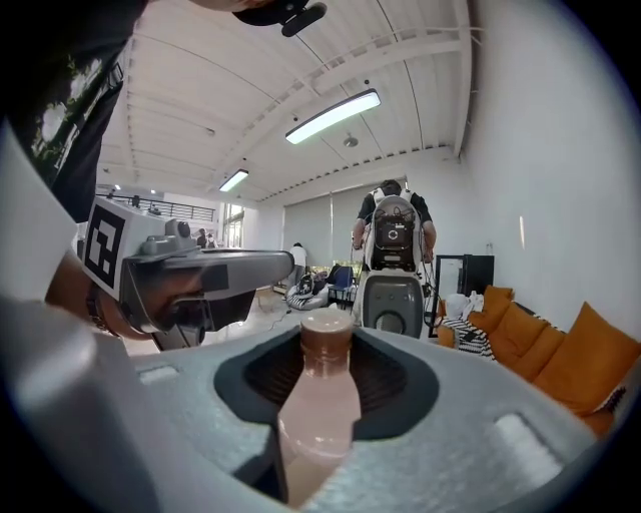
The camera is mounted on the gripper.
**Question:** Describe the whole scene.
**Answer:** A wide-angle view shows a large white room with a ribbed ceiling and long ceiling lights. In the foreground, a pinkish bottle-shaped object sits in the grey gripper, next to a handheld device with a black-and-white square marker. Further back, a person wearing a backpack-like rig stands facing away, with orange seating along the right wall.

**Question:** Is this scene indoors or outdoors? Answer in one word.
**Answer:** Indoors

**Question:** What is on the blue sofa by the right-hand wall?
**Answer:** The sofa is orange, with white and striped cloth on it.

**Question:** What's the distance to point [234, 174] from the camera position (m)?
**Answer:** 2.64 m

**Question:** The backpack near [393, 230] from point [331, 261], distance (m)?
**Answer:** 3.10 m

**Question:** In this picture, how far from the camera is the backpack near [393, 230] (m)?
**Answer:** 0.84 m

